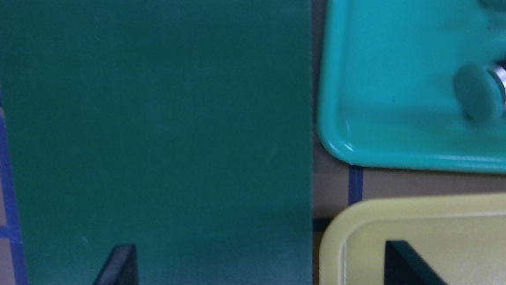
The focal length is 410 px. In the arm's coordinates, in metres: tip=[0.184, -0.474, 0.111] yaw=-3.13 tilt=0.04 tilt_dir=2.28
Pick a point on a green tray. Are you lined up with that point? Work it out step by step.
Green tray: at (407, 21)
Going straight down, the gripper lands at: (249, 204)
Offset right in the picture ~ 0.106 m
Offset up in the picture ~ 0.094 m
Picture right, in the arm's axes = (cos(yaw), sin(yaw)) = (cos(-3.13), sin(-3.13)) = (-1.000, -0.012)
Picture up, in the arm's axes = (-sin(yaw), cos(yaw)) = (0.012, -1.000)
Move = offset right * picture right + offset up * picture up = 0.106 * (-1.000, -0.012) + 0.094 * (0.012, -1.000) = (-0.105, -0.095) m
New position = tip + move = (0.184, -0.474) + (-0.105, -0.095) = (0.079, -0.569) m
Length of the move = sqrt((-0.105)**2 + (-0.095)**2) = 0.142 m
Lined up (within 0.02 m)? 0.142 >= 0.02, so no
